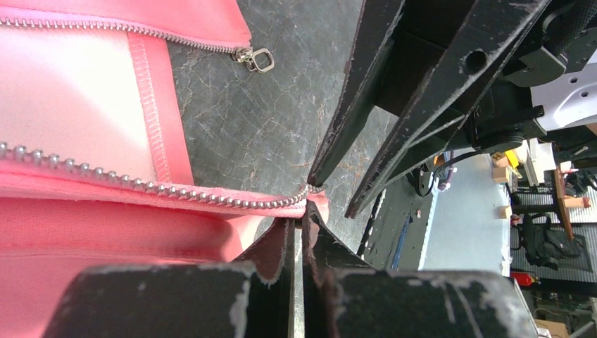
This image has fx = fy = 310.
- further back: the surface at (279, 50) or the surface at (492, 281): surface at (279, 50)
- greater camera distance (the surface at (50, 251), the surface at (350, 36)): surface at (350, 36)
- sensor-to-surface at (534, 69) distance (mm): 214
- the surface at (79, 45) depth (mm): 149
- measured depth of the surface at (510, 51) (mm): 132
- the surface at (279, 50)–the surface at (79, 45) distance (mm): 148
